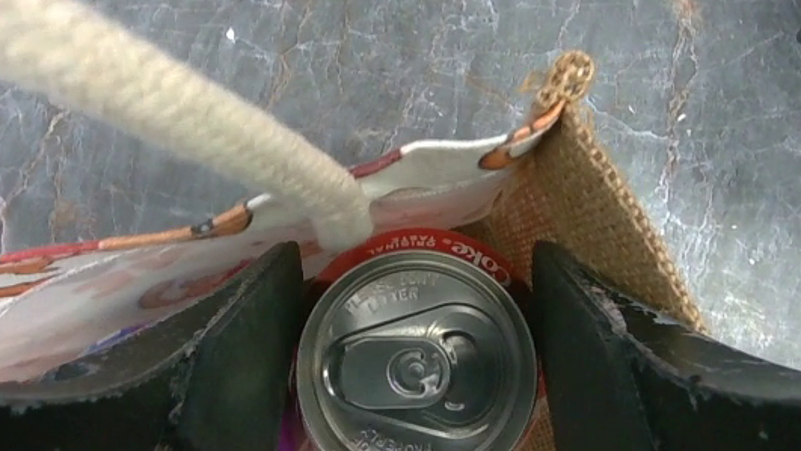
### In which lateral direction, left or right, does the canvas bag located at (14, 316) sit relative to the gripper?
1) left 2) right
1)

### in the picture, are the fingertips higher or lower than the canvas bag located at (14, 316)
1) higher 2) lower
1)

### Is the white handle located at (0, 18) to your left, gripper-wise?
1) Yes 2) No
1)

